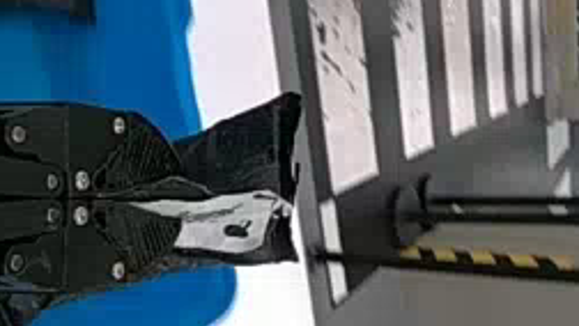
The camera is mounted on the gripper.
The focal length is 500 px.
Q: how far away is pixel <421, 159> from the camera in this shot
[m] A rough figure will do. Number only.
A: 2.7
Q: I need the actual distance from pixel <421, 159> to pixel <481, 132>, not the on-screen one. [m] A rough figure will do. Number only.
A: 1.2
Q: From where this photo was taken, how far away is pixel <398, 136>? [m] A rough figure will do. Number only.
A: 2.5
Q: Find the distance between pixel <529, 301> and the camera. [m] A rough figure will do. Number only.
A: 2.2
Q: Work out how far pixel <357, 67> is from the camera's viewpoint. [m] A rough figure will do. Number only.
A: 2.2
Q: Of pixel <481, 132> and pixel <256, 141>, which one is farther from the camera?
A: pixel <481, 132>
